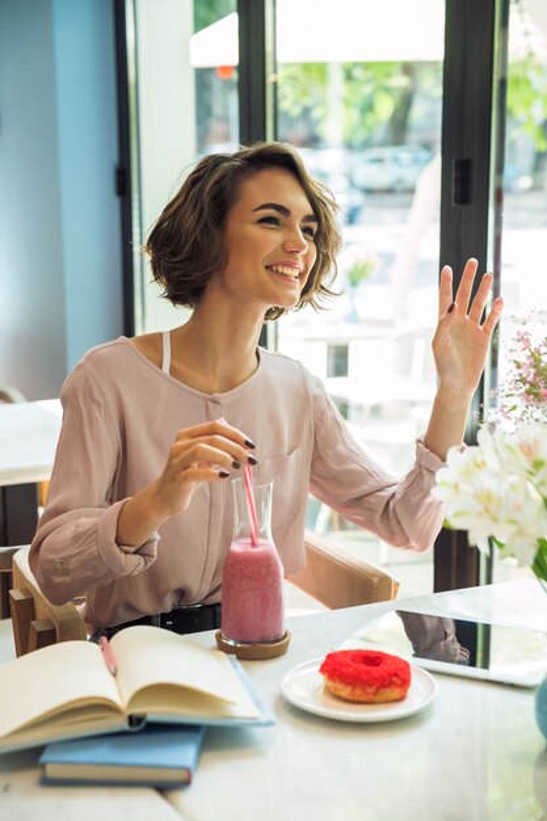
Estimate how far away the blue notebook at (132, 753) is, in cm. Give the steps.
Edges: (43, 752), (199, 758)
Physical size across the view ≈ 14.5 cm
Apparent size = √((199 - 43)² + (758 - 752)²) = 156 px
Focal length ≈ 1130 px
Distance = focal length × physical size / apparent size = 1130 × 14.5 / 156 = 105.0 cm
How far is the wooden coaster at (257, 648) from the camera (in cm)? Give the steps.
Edges: (216, 645), (288, 646)
Physical size across the view ≈ 8.7 cm
Apparent size = √((288 - 216)² + (646 - 645)²) = 72 px
Distance = focal length × physical size / apparent size = 1130 × 8.7 / 72 = 136.5 cm
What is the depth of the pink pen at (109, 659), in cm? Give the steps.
Edges: (102, 636), (114, 676)
Physical size across the view ≈ 4.5 cm
Apparent size = √((114 - 102)² + (676 - 636)²) = 42 px
Distance = focal length × physical size / apparent size = 1130 × 4.5 / 42 = 121.1 cm
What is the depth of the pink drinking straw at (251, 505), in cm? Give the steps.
Edges: (246, 464), (255, 546)
Physical size across the view ≈ 9.9 cm
Apparent size = √((255 - 246)² + (546 - 464)²) = 82 px
Distance = focal length × physical size / apparent size = 1130 × 9.9 / 82 = 136.4 cm
